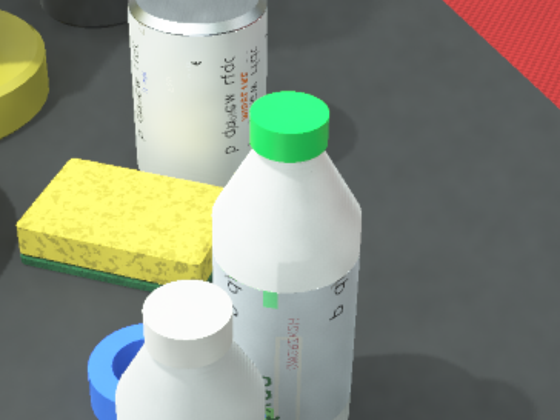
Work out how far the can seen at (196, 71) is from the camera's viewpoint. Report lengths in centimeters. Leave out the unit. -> 61.2
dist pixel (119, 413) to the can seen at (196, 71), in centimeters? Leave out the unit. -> 24.3
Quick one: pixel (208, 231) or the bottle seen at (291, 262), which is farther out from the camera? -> pixel (208, 231)
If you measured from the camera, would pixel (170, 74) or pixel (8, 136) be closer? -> pixel (170, 74)
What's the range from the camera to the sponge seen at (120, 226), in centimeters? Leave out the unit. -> 60.1
